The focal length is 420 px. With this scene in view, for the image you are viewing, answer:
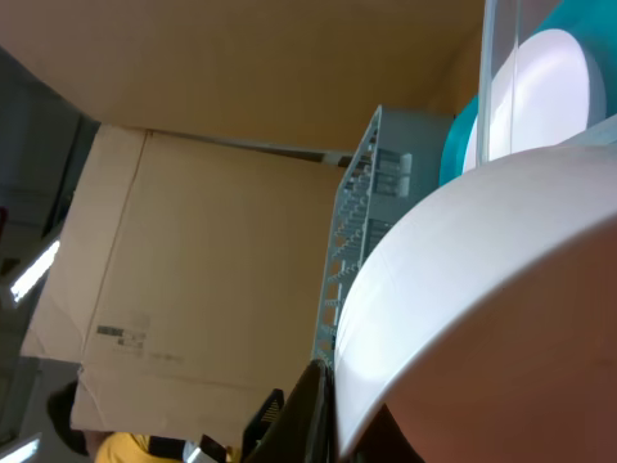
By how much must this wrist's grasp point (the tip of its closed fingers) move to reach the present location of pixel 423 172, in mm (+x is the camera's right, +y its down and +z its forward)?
(143, -110, 435)

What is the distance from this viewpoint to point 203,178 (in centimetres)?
121.0

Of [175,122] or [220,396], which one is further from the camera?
[220,396]

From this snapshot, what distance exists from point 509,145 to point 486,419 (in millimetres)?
130

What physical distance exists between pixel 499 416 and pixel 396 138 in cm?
45.0

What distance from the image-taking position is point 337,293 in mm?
980

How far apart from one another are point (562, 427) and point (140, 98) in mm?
968

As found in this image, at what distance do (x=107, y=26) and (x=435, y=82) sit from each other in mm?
523

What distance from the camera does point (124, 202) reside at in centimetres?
118.4

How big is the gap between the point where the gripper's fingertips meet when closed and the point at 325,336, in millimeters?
858

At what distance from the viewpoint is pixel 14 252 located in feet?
11.481

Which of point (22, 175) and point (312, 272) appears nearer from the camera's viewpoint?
point (312, 272)

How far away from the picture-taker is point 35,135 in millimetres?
3557

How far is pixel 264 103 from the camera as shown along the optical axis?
836 mm

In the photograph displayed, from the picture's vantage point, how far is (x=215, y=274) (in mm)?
1164

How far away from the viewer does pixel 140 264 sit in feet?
3.795

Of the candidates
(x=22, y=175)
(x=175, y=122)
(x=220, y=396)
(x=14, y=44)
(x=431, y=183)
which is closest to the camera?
(x=431, y=183)

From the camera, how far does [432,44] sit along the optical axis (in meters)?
0.562

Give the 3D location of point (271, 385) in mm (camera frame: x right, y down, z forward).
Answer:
(-95, 409, 1119)

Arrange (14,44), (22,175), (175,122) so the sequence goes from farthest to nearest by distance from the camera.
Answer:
(22,175) > (175,122) > (14,44)

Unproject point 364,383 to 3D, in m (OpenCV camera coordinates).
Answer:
(0.009, 0.025, 0.067)

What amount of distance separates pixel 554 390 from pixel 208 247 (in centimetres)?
110.8

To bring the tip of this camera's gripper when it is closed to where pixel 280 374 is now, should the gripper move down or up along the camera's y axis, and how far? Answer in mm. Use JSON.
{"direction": "down", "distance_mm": 349}

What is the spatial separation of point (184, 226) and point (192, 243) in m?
0.052

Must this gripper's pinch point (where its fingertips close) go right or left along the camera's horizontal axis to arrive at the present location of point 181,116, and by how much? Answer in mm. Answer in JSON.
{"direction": "left", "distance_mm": 294}

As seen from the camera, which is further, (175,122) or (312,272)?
(312,272)

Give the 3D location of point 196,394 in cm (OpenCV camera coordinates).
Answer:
(-29.0, 42.3, 110.4)
